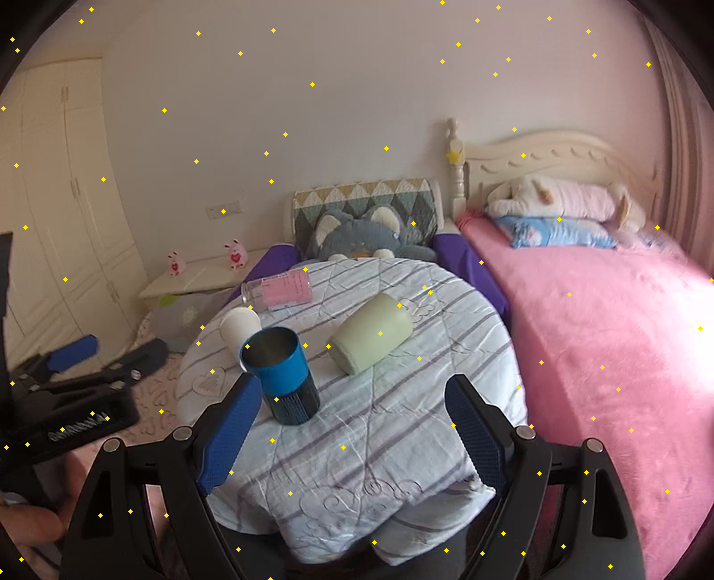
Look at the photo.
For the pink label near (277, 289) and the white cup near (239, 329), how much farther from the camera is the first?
About 4.3 inches.

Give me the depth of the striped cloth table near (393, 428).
About 11.3 inches.

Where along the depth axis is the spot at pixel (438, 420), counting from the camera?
About 11.2 inches.

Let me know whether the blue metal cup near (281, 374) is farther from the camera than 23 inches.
Nope.

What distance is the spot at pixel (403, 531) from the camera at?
About 10.7 inches.

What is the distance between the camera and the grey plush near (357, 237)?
About 43.8 inches.

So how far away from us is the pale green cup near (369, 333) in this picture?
About 14.0 inches.

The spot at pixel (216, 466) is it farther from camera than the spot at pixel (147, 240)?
Nope.

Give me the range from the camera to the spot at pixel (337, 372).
About 15.0 inches.

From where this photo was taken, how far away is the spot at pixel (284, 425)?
About 12.3 inches.

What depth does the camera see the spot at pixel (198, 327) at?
About 44.6 inches.

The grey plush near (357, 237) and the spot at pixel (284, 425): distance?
About 36.1 inches.

